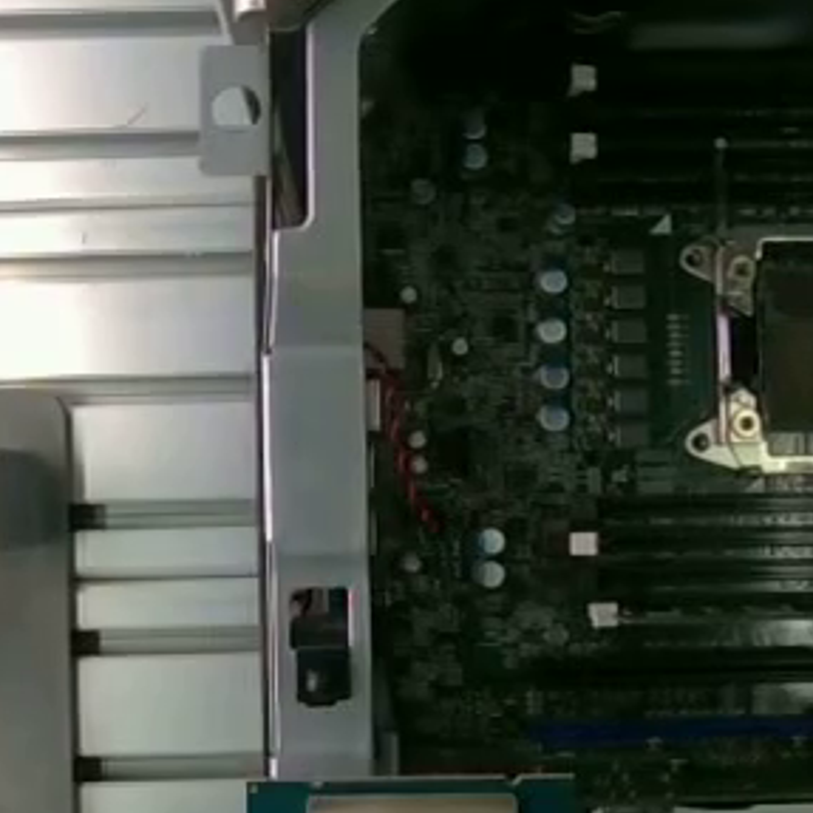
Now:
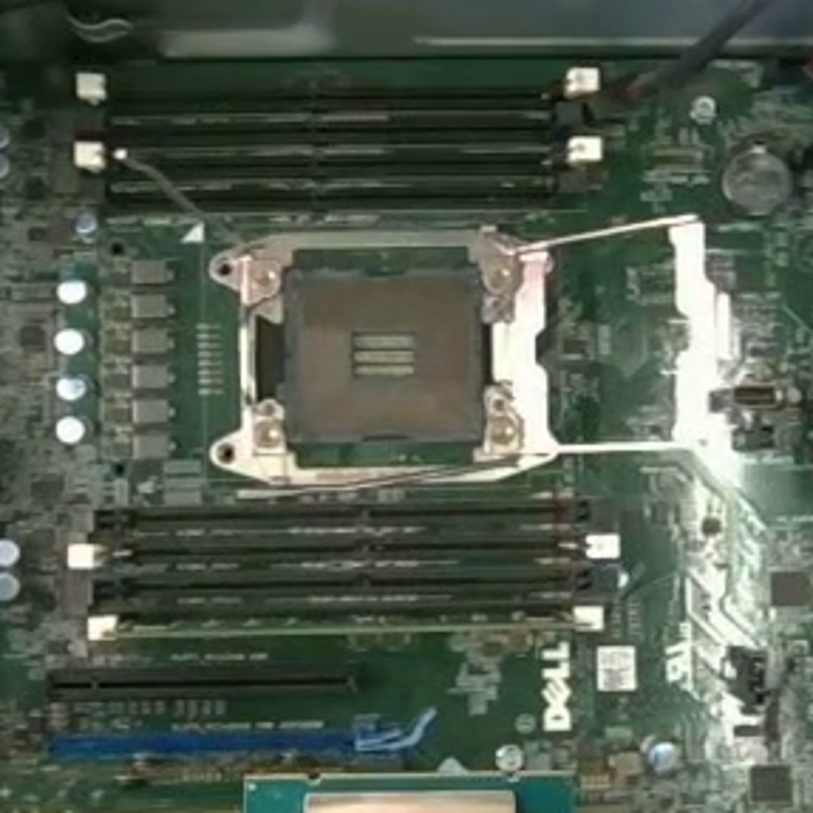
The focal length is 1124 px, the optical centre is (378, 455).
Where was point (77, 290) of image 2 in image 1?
[560, 280]
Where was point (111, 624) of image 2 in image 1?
[614, 610]
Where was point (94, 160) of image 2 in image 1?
[590, 151]
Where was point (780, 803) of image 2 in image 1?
out of view
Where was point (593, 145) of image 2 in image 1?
out of view
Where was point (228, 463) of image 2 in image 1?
[701, 452]
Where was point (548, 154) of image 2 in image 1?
out of view
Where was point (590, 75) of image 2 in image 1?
out of view
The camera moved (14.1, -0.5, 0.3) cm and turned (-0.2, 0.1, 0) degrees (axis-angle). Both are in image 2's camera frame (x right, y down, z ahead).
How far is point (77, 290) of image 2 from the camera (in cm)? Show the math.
Same point in image 1: (560, 280)
Lens distortion: small
With the camera's turn undone = (560, 280) rotated by (0.2, -0.1, 0) degrees = (558, 276)
Shift in x = 558 - 77 = 481 px
Pixels from centre = 558 - 378 = 180 px
Depth = (focal length · move right - pixels from centre · move ahead) / shift = (1124 · 14.1 - 180 · 0.3) / 481 = (15848.4 - 54) / 481 = 15794.4 / 481 = 32.8 cm
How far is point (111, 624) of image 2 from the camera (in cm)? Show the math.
Same point in image 1: (614, 610)
Lens distortion: small
With the camera's turn undone = (614, 610) rotated by (0.2, -0.1, 0) degrees = (612, 606)
Shift in x = 612 - 111 = 501 px
Pixels from centre = 612 - 378 = 234 px
Depth = (focal length · move right - pixels from centre · move ahead) / shift = (1124 · 14.1 - 234 · 0.3) / 501 = (15848.4 - 70.2) / 501 = 15778.2 / 501 = 31.5 cm
